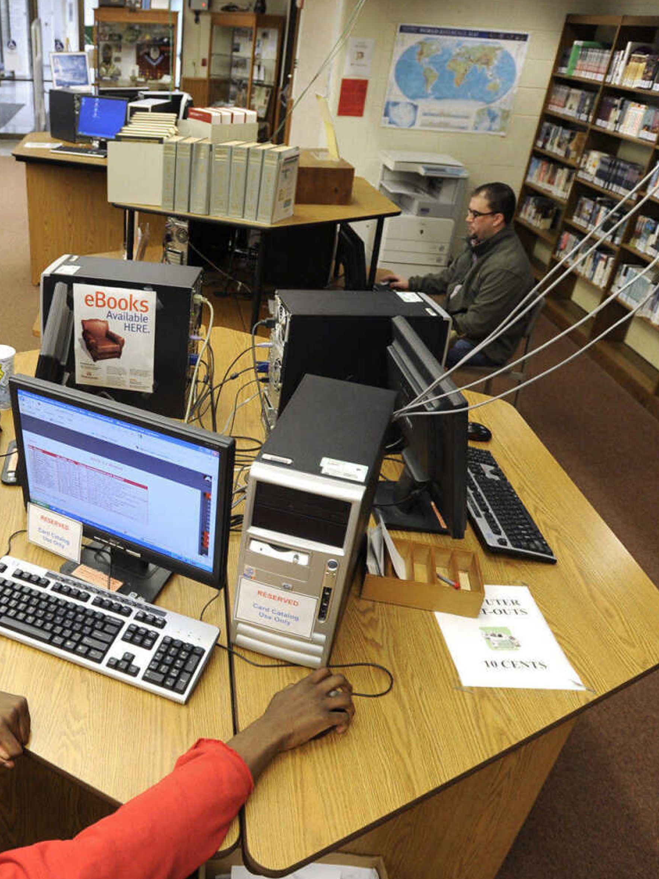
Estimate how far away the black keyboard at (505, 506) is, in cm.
184.0
